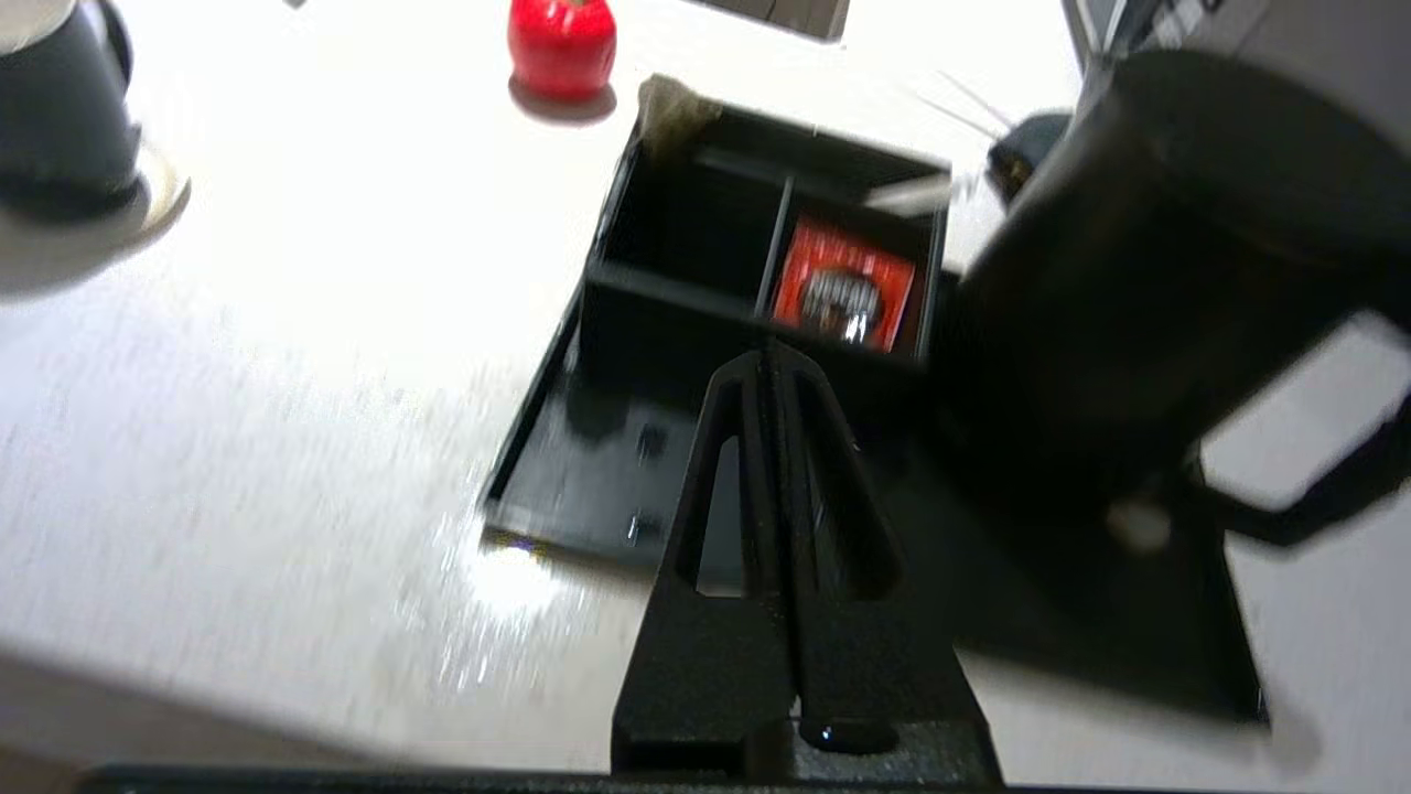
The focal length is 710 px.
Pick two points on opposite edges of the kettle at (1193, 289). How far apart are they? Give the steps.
Real span ~ 18.7 cm
Edge pixels: (1158, 498), (1232, 60)
Apparent span = sqrt((1232 - 1158)**2 + (498 - 60)**2) = 444 px
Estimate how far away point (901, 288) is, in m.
0.358
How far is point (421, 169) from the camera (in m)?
0.422
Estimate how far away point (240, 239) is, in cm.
37.1
